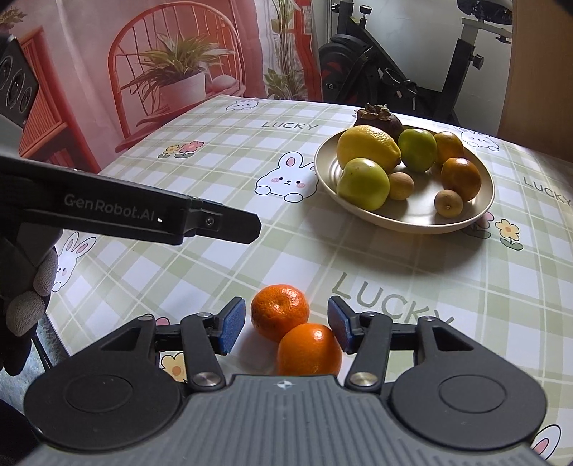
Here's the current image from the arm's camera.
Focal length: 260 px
Out of the point at [145, 381] and the point at [363, 271], closest to the camera is the point at [145, 381].
Out of the point at [179, 218] and the point at [76, 306], closest to the camera is the point at [179, 218].
Out of the point at [349, 257] and the point at [188, 215], closest to the camera is the point at [188, 215].
